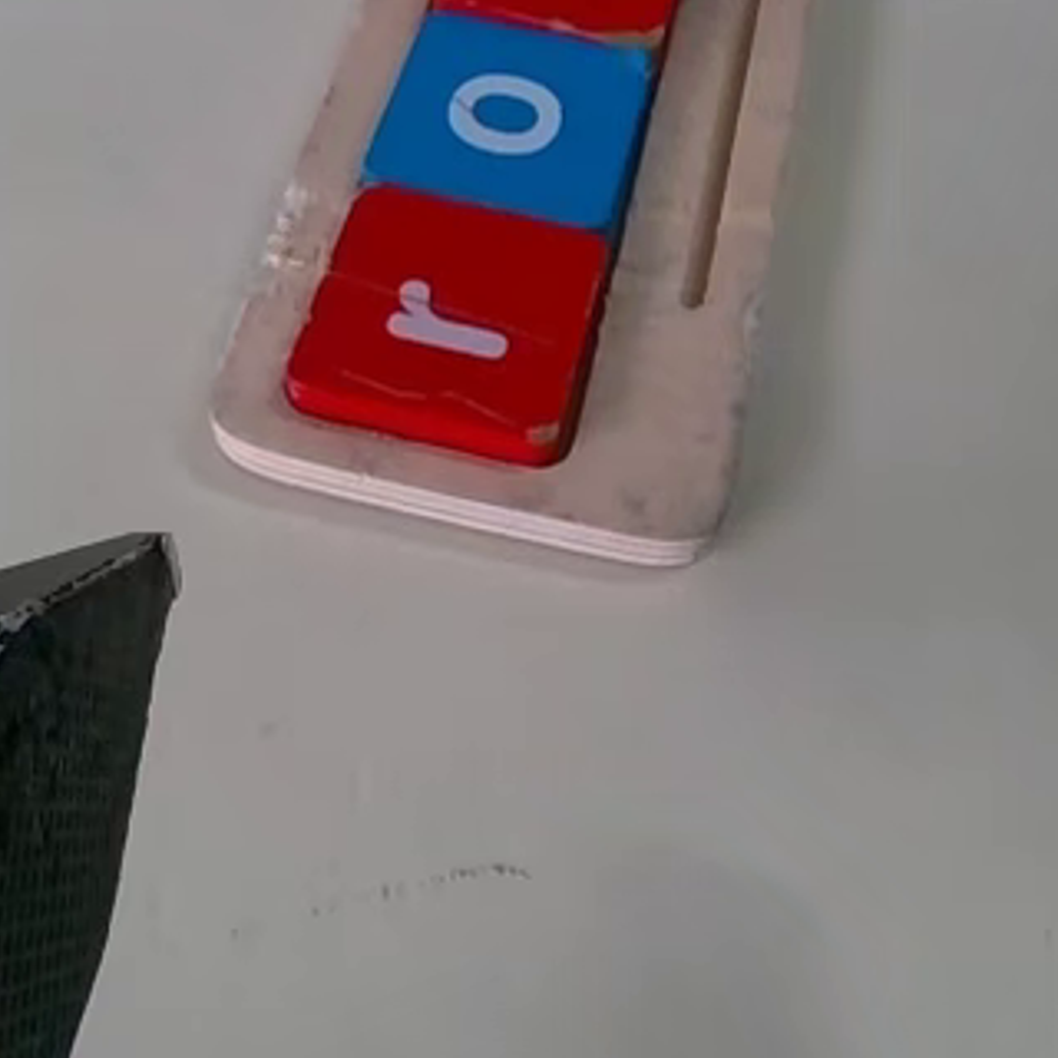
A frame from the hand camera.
From where the picture was taken, the blue block at column 510, row 117 is about 6.3in away.
For the blue block at column 510, row 117, the width is 1.2in.
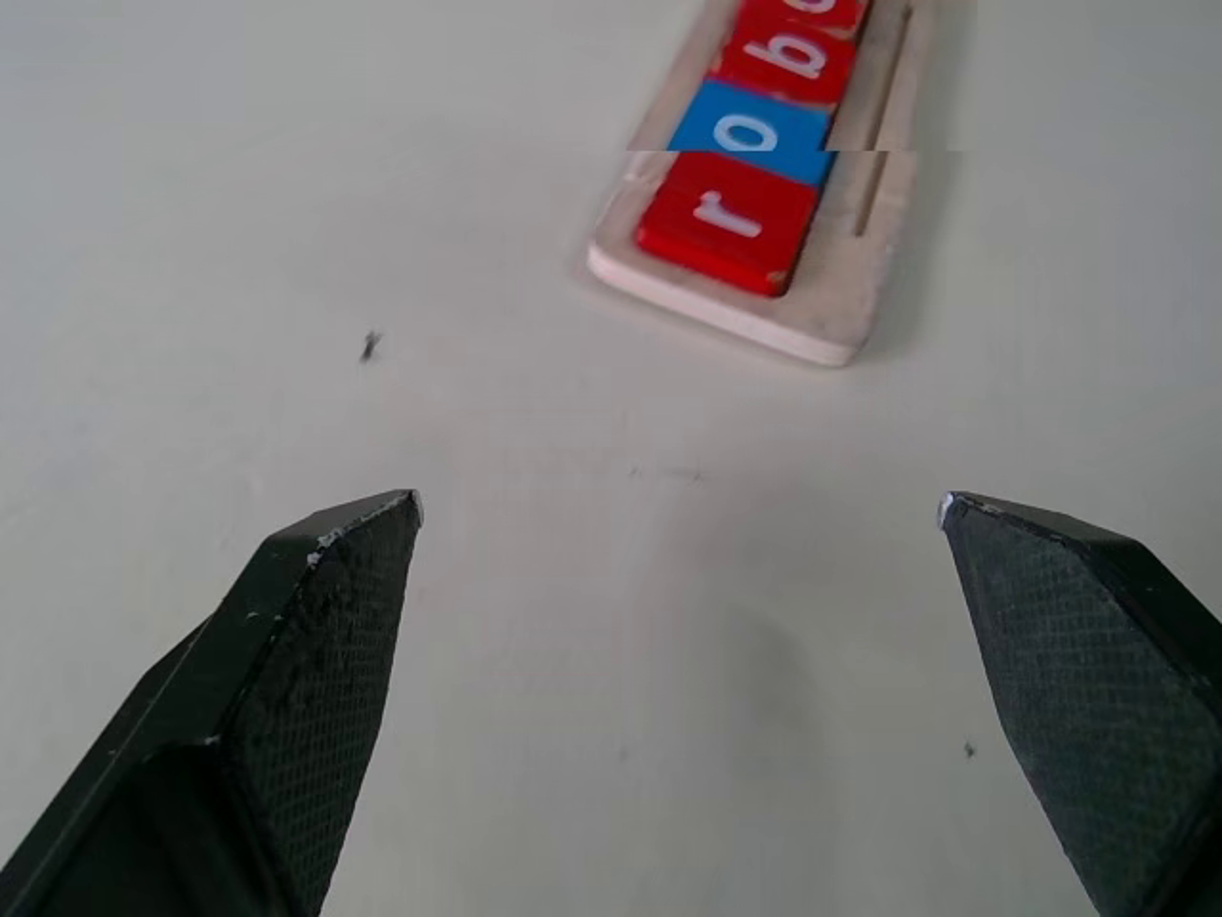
From where the picture was taken, the blue block at column 745, row 125 is about 6.8in away.
For the red block at column 722, row 218, the width is 1.3in.
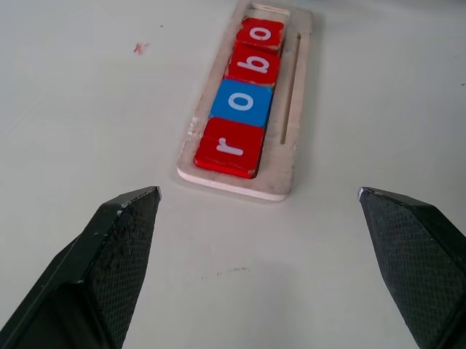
From where the picture was taken, the red block at column 251, row 65 is about 6.9in away.
For the red tile at column 228, row 149, the width is 1.2in.
